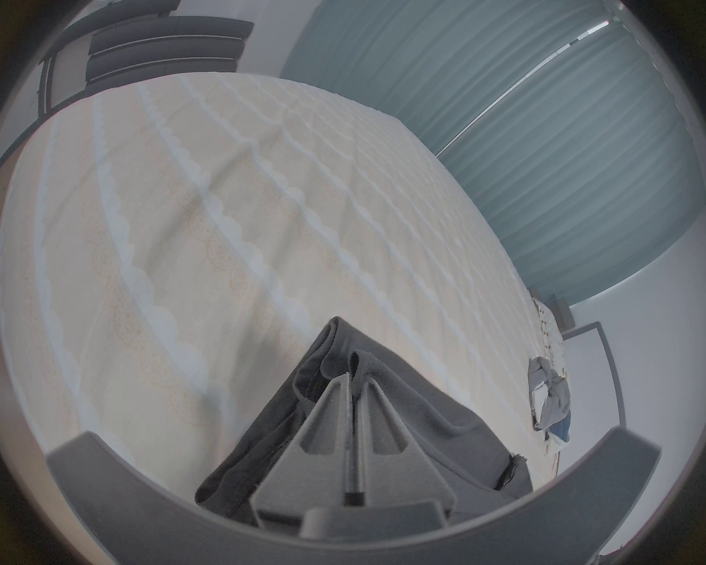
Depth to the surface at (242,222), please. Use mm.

Around 139mm.

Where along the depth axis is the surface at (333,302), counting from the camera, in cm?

Estimated at 16.0cm.

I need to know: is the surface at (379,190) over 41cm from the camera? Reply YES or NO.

NO

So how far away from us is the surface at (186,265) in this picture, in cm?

The depth is 10.4cm.

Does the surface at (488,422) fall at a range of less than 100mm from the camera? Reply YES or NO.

NO

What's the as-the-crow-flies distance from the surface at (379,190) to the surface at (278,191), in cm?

Close to 17.2cm.

